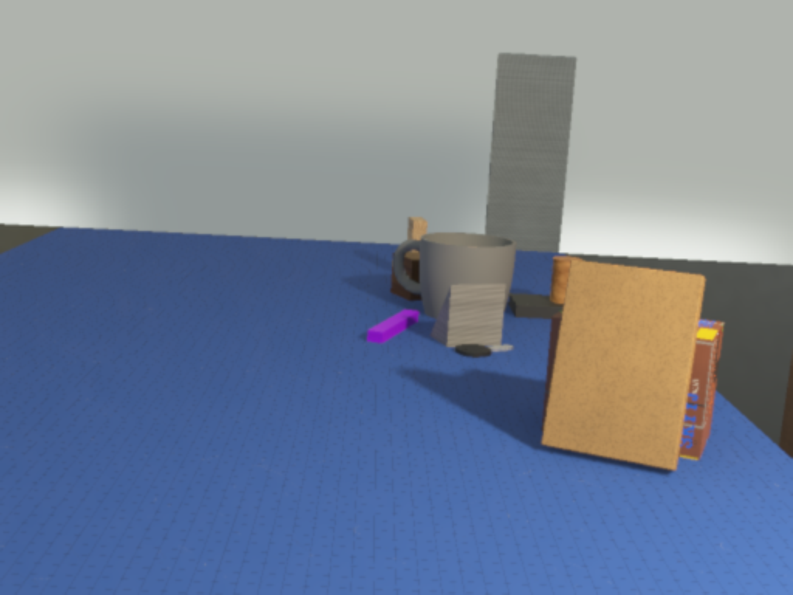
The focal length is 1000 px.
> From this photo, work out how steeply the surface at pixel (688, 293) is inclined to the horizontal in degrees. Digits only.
73
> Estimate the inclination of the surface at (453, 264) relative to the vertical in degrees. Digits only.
2
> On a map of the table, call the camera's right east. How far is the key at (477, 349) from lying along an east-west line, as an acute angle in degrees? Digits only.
27
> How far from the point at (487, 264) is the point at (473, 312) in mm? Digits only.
77
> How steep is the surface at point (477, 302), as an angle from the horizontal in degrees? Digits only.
90
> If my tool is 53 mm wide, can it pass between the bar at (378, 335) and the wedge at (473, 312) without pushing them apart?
no
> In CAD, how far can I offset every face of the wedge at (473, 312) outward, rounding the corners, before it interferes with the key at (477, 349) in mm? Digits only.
5
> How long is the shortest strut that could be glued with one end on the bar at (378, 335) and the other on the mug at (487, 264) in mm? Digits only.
17
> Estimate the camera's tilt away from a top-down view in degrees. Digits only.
78
